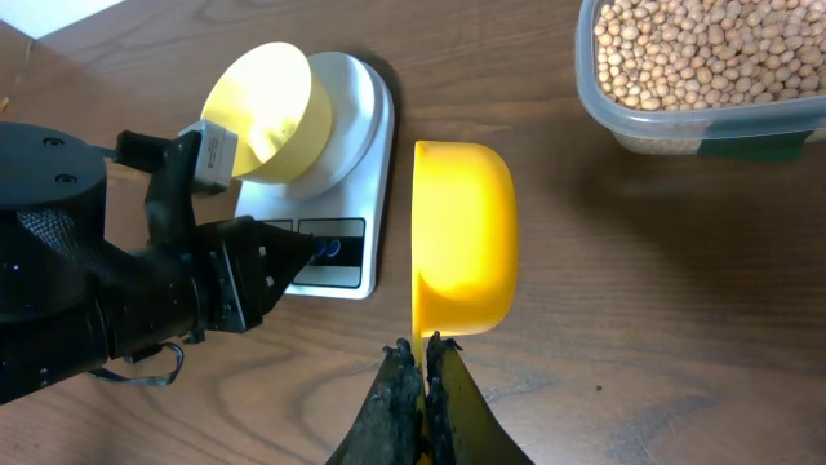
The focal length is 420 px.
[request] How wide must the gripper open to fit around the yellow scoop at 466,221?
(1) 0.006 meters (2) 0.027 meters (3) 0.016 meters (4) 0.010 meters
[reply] 2
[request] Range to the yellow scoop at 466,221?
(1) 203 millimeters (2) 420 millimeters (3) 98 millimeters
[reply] 3
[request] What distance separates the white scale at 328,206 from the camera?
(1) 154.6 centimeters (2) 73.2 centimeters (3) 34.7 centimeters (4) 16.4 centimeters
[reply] 3
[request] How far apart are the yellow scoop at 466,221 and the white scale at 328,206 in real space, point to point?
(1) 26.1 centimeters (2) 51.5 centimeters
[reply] 1
